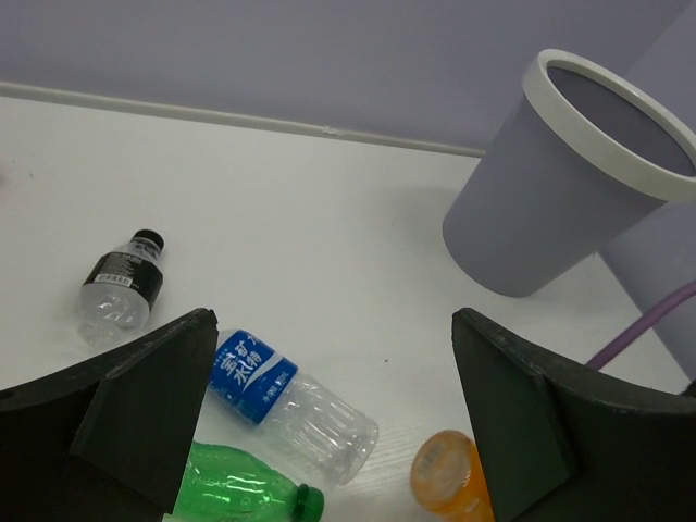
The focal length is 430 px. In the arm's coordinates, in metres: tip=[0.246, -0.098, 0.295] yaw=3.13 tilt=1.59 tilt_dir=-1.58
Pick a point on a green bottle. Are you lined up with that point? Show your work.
Green bottle: at (228, 486)
Spot straight below the gripper: (234, 479)
Gap right in the picture ≈ -0.003 m
Gap up in the picture ≈ -0.005 m
Picture right, in the arm's axes = (cos(yaw), sin(yaw)) = (cos(3.13), sin(3.13)) = (-1.000, 0.012)
Picture up, in the arm's axes = (-sin(yaw), cos(yaw)) = (-0.012, -1.000)
Move = gap right · picture right + gap up · picture up = -0.003 · (-1.000, 0.012) + (-0.005) · (-0.012, -1.000) = (0.003, 0.005) m
Target = tip + move = (0.246, -0.098) + (0.003, 0.005) = (0.249, -0.093) m
Distance to move = √(0.003² + 0.005²) = 0.006 m
Lined up (within 0.02 m)? 0.006 < 0.02, so yes
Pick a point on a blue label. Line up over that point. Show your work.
Blue label: at (250, 375)
Spot straight below the gripper: (234, 479)
Gap right in the picture ≈ -0.001 m
Gap up in the picture ≈ 0.082 m
Picture right, in the arm's axes = (cos(yaw), sin(yaw)) = (cos(3.13), sin(3.13)) = (-1.000, 0.012)
Picture up, in the arm's axes = (-sin(yaw), cos(yaw)) = (-0.012, -1.000)
Move = gap right · picture right + gap up · picture up = -0.001 · (-1.000, 0.012) + 0.082 · (-0.012, -1.000) = (0.000, -0.082) m
Target = tip + move = (0.246, -0.098) + (0.000, -0.082) = (0.246, -0.180) m
Distance to move = √(0.000² + (-0.082)²) = 0.082 m
Lined up to begin with (within 0.02 m)? 0.082 ≥ 0.02, so no
